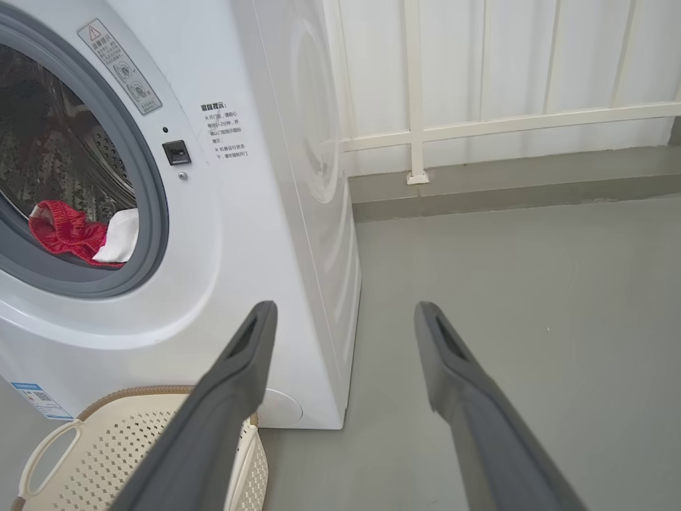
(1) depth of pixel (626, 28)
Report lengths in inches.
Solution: 33.8
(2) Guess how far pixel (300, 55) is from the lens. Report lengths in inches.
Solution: 16.1
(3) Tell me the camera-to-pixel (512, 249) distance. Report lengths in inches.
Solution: 34.2
